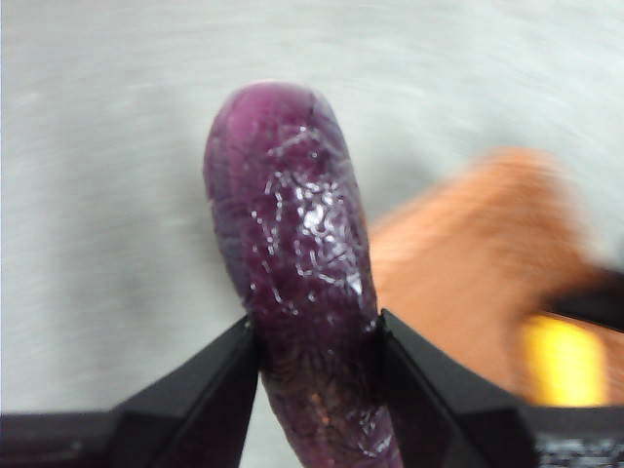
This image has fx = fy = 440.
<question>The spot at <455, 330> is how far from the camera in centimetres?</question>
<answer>39.0 cm</answer>
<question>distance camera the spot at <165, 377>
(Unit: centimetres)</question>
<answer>9.0 cm</answer>
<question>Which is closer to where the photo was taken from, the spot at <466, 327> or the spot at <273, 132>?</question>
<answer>The spot at <273, 132></answer>
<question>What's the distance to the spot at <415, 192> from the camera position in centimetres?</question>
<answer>48.7 cm</answer>
